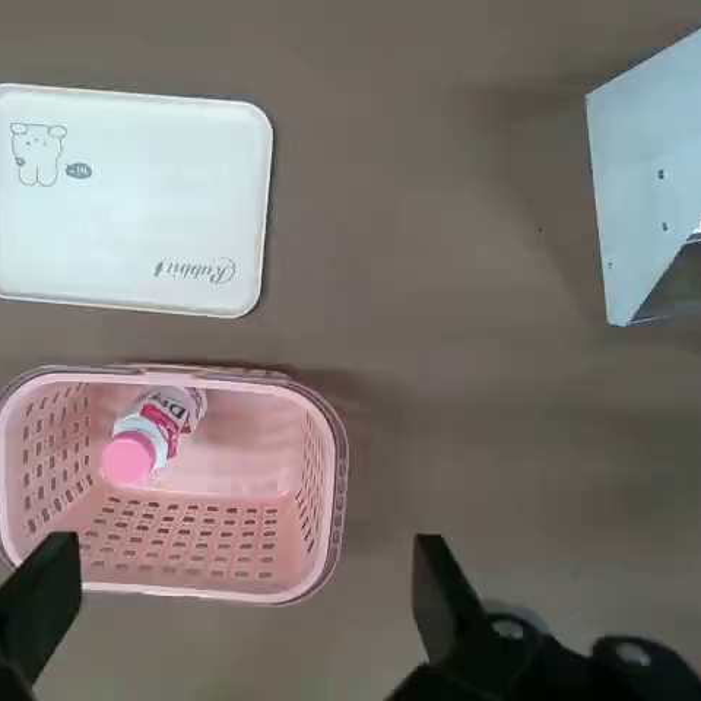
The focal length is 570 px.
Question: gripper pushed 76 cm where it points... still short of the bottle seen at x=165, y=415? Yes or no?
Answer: No.

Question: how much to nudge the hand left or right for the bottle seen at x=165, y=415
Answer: Left 9.7 cm.

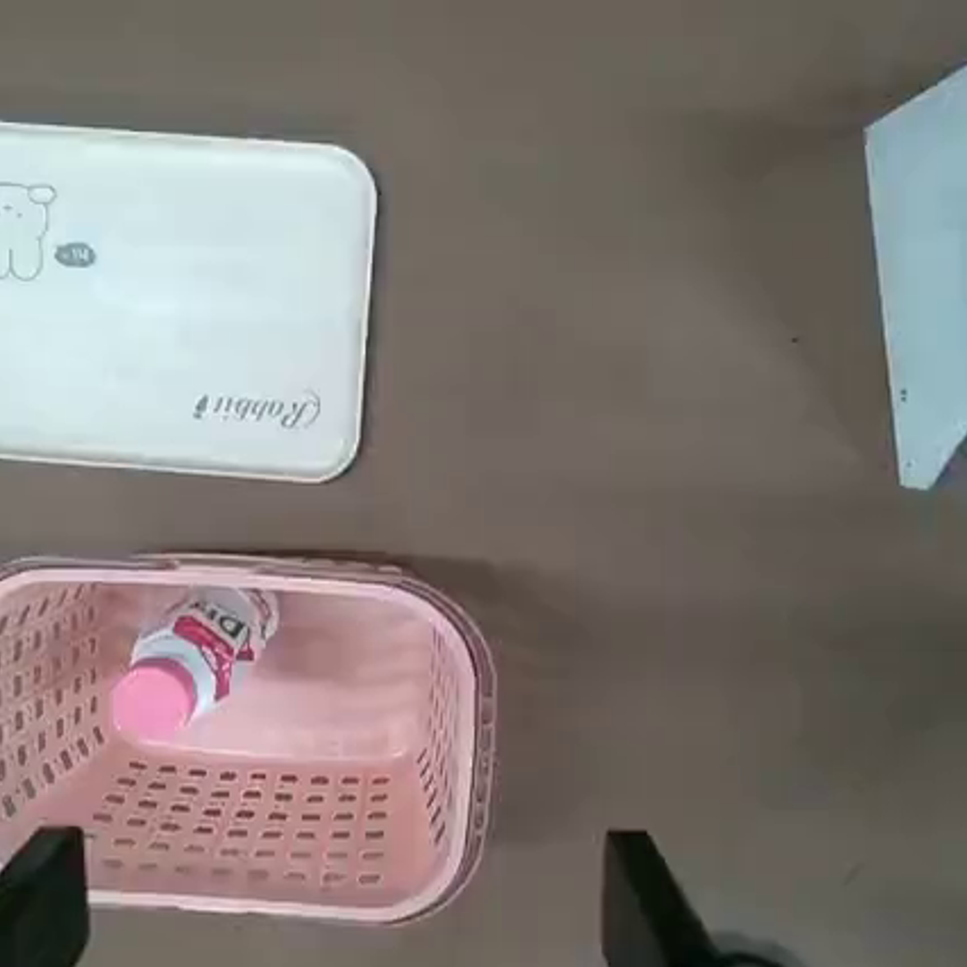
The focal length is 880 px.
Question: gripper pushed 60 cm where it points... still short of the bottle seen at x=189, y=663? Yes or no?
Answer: No.

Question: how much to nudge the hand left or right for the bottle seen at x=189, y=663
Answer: Left 10.3 cm.

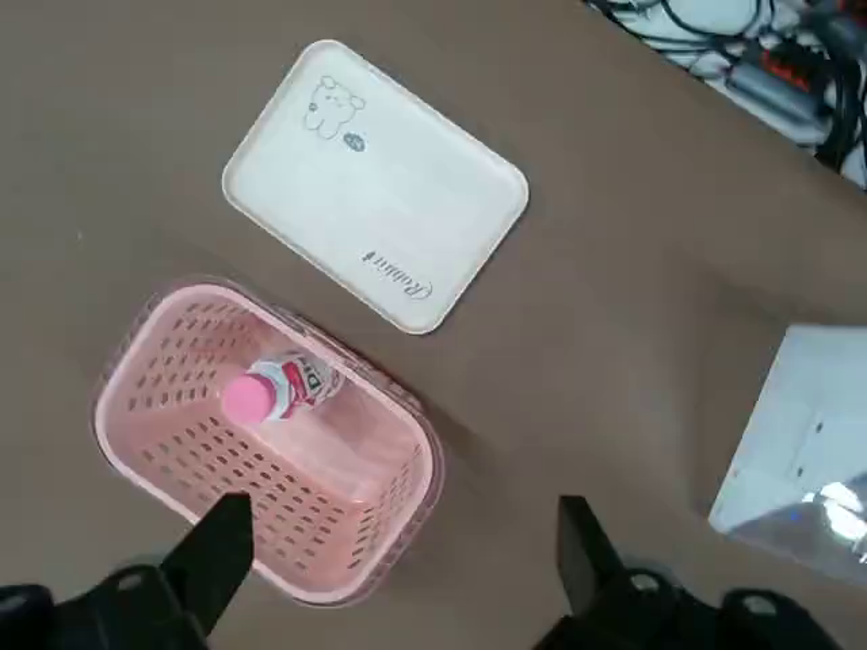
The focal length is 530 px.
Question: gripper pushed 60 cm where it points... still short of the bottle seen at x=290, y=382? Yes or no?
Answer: No.

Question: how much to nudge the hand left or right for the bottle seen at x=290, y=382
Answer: Left 12.2 cm.

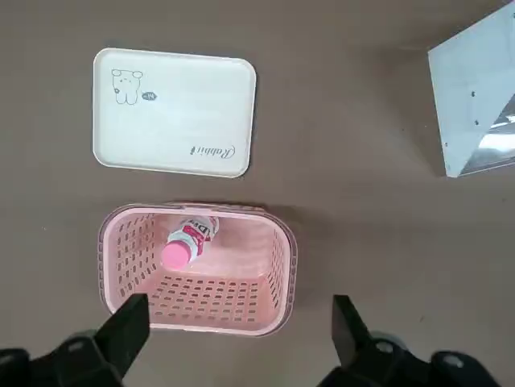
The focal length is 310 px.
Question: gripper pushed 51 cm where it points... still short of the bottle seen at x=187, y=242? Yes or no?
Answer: No.

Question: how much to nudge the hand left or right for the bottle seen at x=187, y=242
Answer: Left 10.0 cm.

